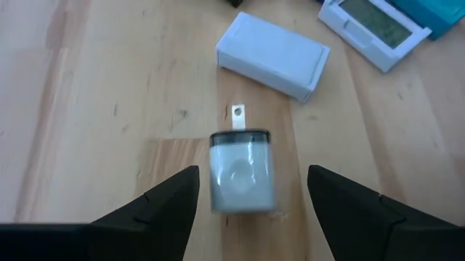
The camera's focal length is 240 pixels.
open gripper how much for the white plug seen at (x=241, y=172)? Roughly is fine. 0.03 metres
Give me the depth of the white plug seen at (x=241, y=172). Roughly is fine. 0.10 metres
